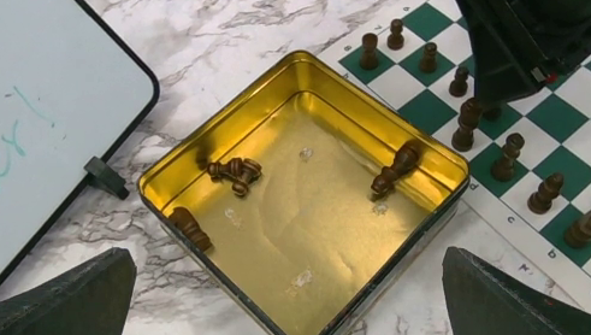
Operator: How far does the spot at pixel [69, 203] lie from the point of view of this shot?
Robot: 40.0 cm
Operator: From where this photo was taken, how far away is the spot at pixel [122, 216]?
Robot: 41.6 cm
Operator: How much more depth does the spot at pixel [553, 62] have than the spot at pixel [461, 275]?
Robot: 18.6 cm
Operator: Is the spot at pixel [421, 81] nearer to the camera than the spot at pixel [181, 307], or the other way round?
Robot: the spot at pixel [181, 307]
